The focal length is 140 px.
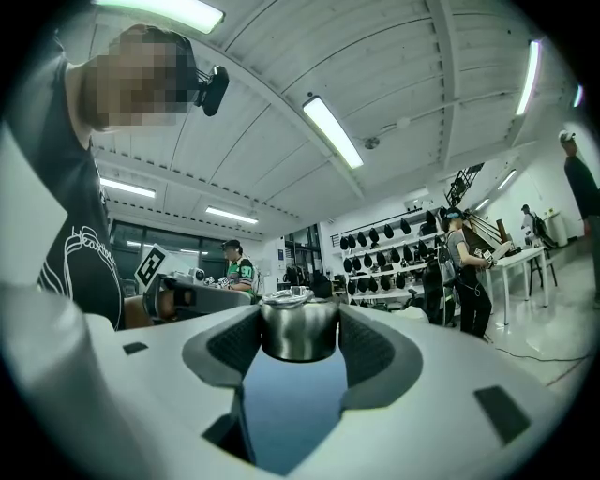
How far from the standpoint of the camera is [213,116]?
46.18 inches

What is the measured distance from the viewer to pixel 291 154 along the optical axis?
1935mm

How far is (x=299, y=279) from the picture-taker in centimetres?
566.8

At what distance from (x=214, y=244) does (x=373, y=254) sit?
4398 mm

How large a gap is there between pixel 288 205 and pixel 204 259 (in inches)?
117.25

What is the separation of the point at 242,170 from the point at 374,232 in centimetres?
247.8

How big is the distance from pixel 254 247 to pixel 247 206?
2375 mm

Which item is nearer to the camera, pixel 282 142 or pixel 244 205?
pixel 282 142

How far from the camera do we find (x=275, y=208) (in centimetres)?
346.0

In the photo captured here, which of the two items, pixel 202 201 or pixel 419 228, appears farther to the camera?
pixel 202 201

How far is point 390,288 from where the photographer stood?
2.046 metres

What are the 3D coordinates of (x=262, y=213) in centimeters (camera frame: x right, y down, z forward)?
(-97.1, -65.5, 361.4)

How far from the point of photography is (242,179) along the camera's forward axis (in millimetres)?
2312

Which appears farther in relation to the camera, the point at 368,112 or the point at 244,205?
the point at 244,205

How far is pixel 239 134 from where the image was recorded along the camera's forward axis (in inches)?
58.69

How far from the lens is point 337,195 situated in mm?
3140

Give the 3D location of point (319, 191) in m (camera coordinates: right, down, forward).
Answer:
(0.435, -1.009, 2.964)
